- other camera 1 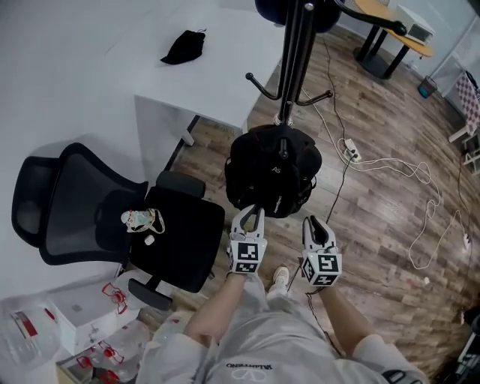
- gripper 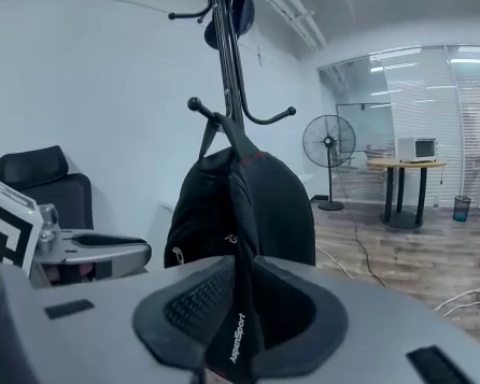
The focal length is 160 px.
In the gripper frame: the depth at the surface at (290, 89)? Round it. 2.1 m
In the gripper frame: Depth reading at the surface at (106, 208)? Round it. 0.7 m
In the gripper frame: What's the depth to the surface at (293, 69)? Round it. 2.1 m
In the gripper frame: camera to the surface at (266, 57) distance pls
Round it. 1.6 m
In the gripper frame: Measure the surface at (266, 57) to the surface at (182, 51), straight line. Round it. 1.2 m
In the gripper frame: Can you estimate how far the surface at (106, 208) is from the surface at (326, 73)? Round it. 3.5 m
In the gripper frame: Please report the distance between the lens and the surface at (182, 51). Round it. 0.9 m
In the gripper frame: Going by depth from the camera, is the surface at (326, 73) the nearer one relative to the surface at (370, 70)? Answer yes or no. no
